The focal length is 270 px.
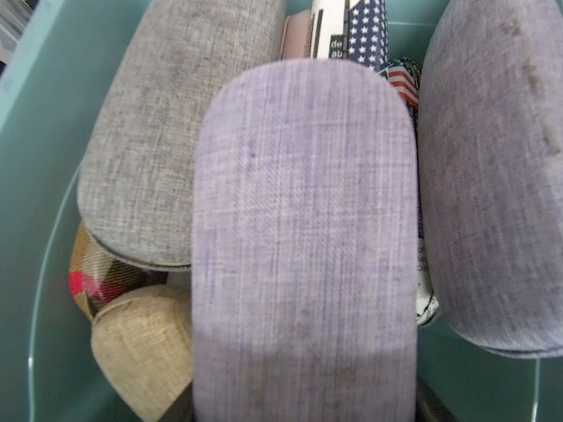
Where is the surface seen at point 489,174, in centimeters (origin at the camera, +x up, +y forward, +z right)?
(1.1, 8.3, 6.8)

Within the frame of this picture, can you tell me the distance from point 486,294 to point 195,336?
88mm

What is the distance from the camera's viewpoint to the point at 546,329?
6.3cm

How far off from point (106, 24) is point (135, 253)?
0.396ft

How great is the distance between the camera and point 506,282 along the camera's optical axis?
72mm

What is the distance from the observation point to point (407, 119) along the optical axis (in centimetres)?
7.3

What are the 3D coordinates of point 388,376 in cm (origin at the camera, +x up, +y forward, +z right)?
(-3.9, 6.3, 2.7)

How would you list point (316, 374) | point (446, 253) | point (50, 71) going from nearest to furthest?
point (316, 374), point (446, 253), point (50, 71)

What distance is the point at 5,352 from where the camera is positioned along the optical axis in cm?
10.9

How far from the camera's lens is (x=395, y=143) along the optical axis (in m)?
0.070

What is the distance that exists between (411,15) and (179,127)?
15.7 cm

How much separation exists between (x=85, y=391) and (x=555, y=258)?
0.199 meters

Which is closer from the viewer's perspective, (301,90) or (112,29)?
(301,90)

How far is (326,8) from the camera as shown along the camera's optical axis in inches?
4.60

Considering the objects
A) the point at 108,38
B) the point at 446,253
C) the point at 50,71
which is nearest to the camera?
the point at 446,253

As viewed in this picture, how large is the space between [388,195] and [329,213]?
16 mm

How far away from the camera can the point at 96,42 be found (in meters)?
0.144

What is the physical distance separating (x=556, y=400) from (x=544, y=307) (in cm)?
4.7

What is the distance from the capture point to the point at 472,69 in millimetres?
101

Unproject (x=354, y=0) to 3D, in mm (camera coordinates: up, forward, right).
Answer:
(82, 115, 31)

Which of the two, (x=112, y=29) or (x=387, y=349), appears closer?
(x=387, y=349)

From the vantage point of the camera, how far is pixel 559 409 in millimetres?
79

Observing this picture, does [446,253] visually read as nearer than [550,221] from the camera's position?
No
